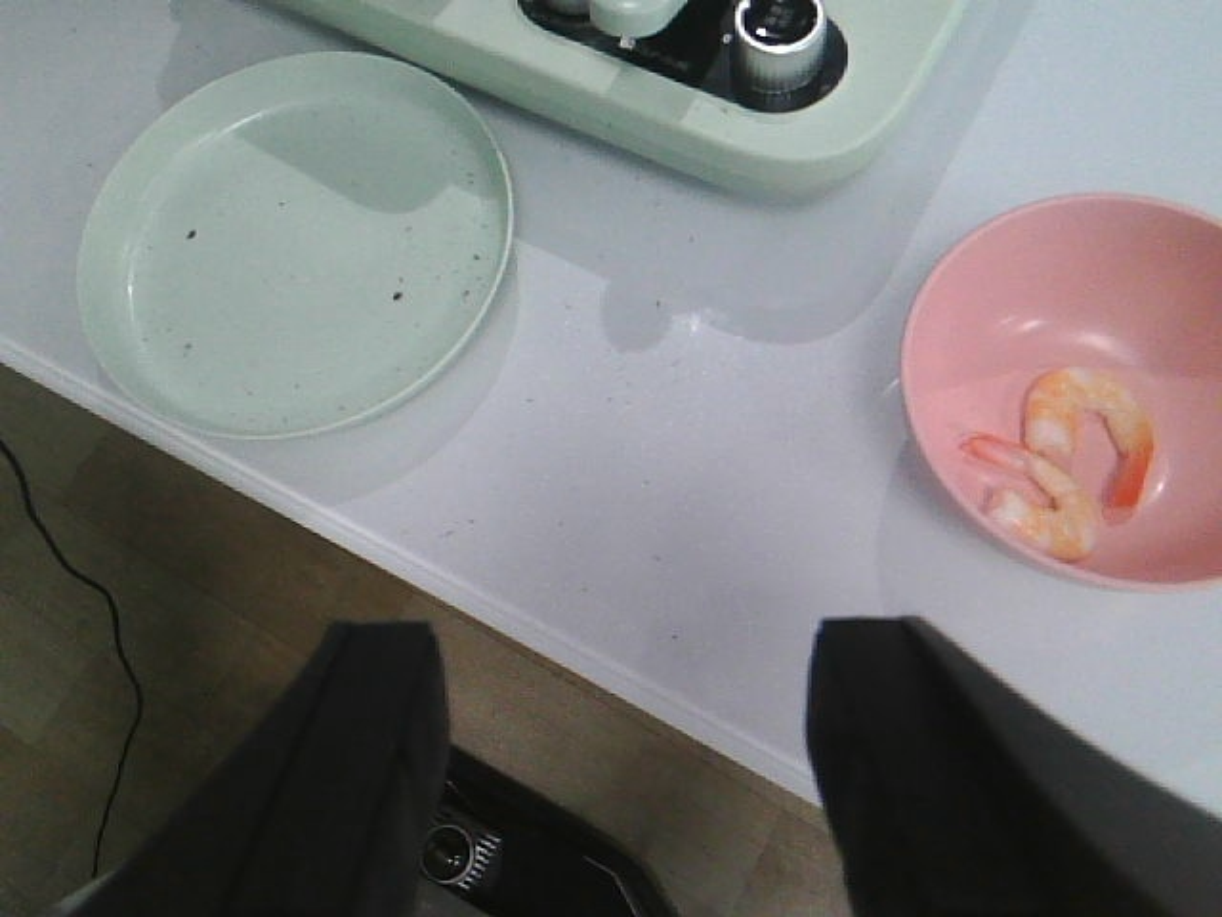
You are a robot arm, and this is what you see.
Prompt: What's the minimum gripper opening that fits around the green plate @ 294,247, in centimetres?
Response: 18.2 cm

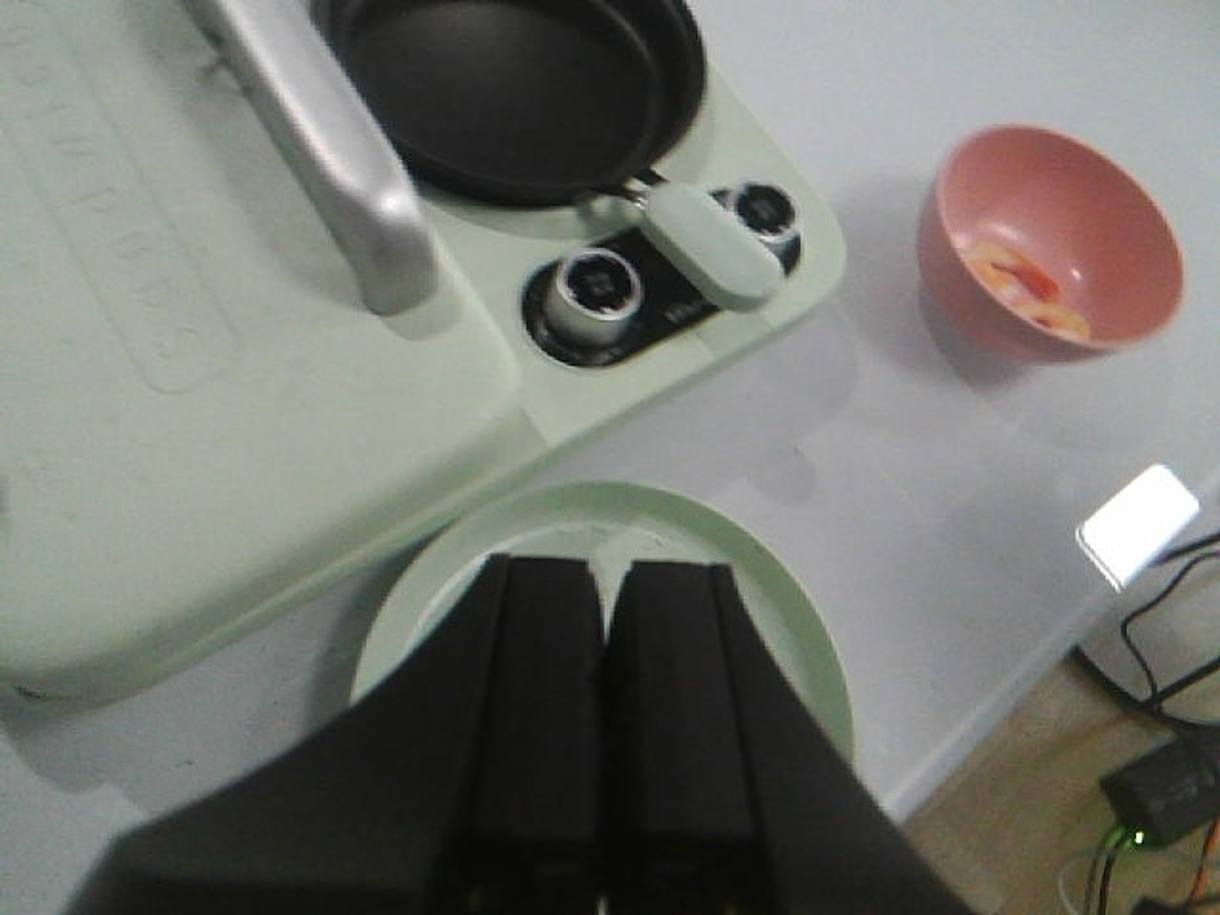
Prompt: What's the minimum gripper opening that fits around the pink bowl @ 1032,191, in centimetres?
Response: 13.1 cm

